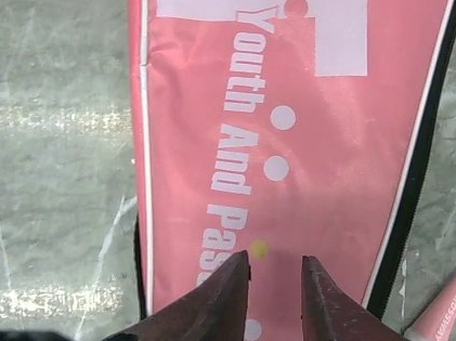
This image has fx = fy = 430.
Scanning this image right to left, as in Arabic, would you reach the zip @ (388, 271) before or after the centre?

before

Which side edge, right or left, would the zip @ (388, 271) leave the frame through if it took the shortest horizontal path out?

right

